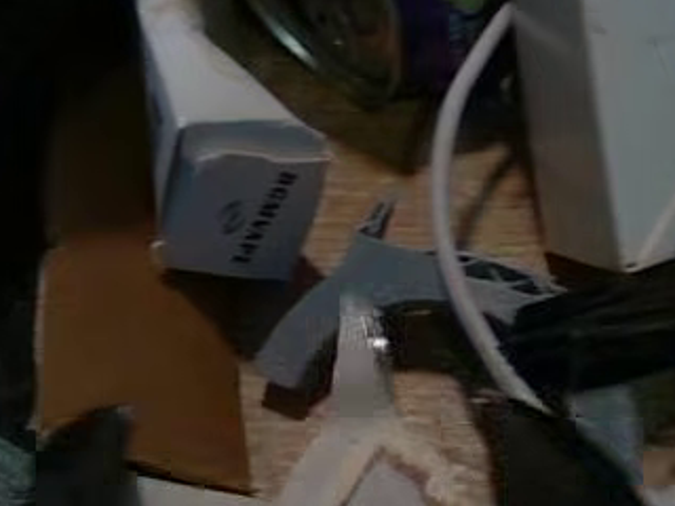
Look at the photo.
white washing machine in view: nope
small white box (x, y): (228, 180)
